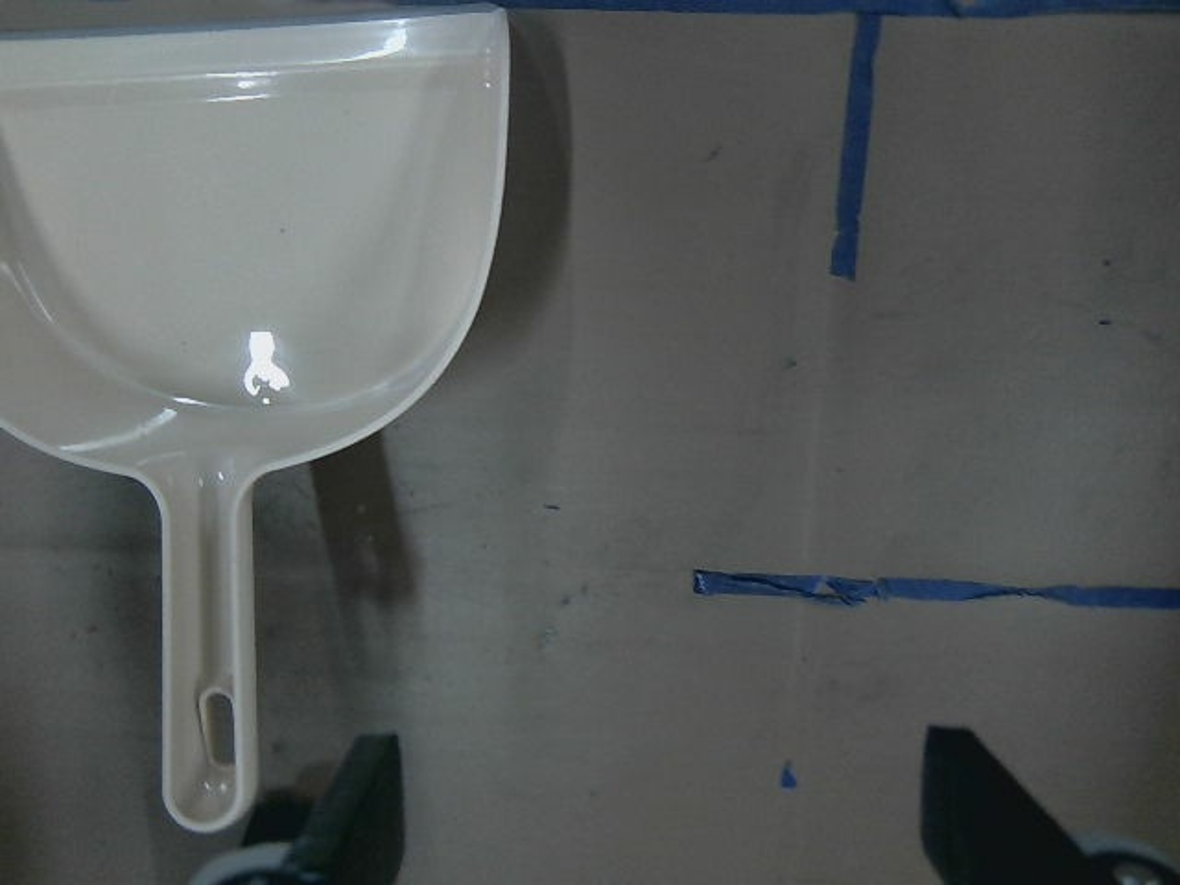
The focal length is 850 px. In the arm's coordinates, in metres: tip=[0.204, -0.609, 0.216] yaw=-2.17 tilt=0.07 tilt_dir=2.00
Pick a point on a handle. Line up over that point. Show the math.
Handle: pixel (211, 718)
Spot straight below the gripper: (640, 500)
Gap right in the picture: about -0.155 m
Gap up in the picture: about -0.060 m
Picture right, in the arm's axes = (cos(yaw), sin(yaw)) = (cos(-2.17), sin(-2.17)) = (-0.564, -0.826)
Picture up, in the arm's axes = (-sin(yaw), cos(yaw)) = (0.826, -0.564)
Move = gap right * picture right + gap up * picture up = -0.155 * (-0.564, -0.826) + (-0.060) * (0.826, -0.564) = (0.038, 0.162) m
New position = tip + move = (0.204, -0.609) + (0.038, 0.162) = (0.242, -0.447) m
Length of the move = sqrt(0.038^2 + 0.162^2) = 0.166 m
Lined up to begin with (within 0.02 m)? 0.166 >= 0.02, so no
